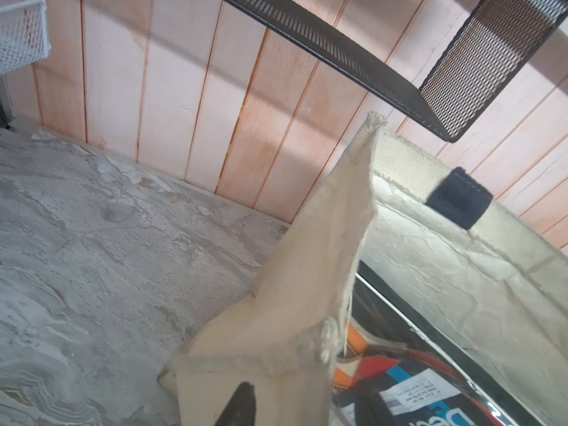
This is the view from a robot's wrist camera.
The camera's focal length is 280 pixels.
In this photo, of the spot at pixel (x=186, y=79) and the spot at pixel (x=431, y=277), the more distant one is the spot at pixel (x=186, y=79).
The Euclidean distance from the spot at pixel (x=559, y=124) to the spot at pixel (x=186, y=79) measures 19 inches.
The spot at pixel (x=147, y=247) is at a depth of 14 inches.
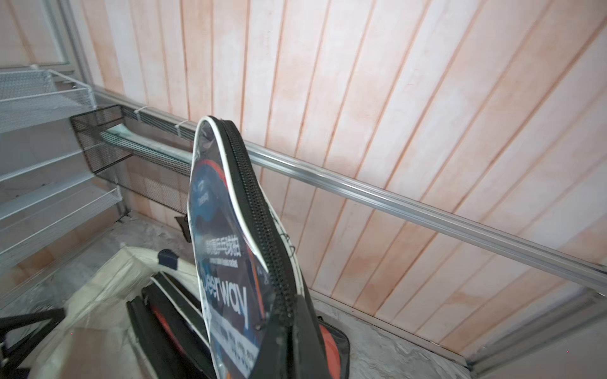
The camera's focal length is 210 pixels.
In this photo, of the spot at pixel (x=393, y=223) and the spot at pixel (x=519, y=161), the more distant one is the spot at pixel (x=393, y=223).
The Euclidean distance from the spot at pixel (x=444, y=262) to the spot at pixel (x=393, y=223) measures 6 inches.
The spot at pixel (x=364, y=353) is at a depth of 22 inches.
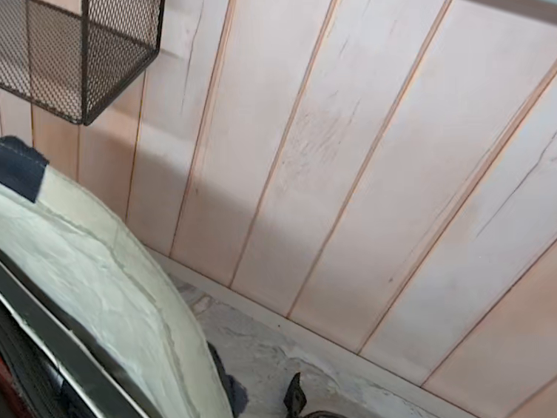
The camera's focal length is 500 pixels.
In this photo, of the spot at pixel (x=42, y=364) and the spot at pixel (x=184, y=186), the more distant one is the spot at pixel (x=184, y=186).
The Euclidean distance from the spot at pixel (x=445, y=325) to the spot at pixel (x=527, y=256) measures 4 inches.
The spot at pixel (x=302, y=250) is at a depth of 21 inches.
